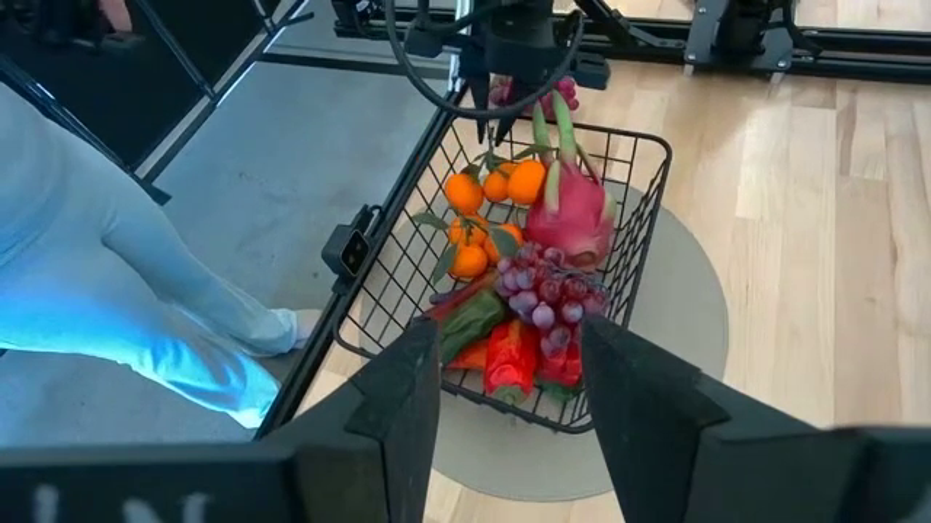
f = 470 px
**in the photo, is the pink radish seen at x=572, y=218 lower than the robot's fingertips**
no

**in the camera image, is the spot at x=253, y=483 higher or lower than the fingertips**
lower

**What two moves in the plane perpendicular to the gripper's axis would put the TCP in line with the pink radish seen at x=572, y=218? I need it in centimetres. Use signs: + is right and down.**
[+9.1, +6.3]

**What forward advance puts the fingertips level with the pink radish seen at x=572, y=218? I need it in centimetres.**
33.0

